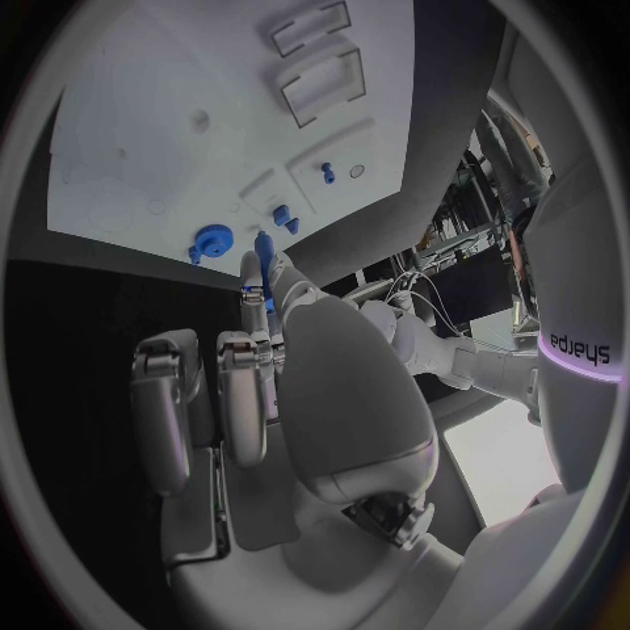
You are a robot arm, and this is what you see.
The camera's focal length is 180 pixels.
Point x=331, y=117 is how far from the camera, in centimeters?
approx. 13.7 centimeters
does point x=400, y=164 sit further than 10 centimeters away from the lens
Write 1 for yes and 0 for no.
1
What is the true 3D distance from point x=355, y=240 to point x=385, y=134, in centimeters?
approx. 28.9 centimeters
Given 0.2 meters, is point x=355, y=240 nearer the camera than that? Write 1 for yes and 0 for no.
0
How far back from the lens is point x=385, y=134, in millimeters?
approx. 166 millimeters
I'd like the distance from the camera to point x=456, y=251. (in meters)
approx. 1.010 meters
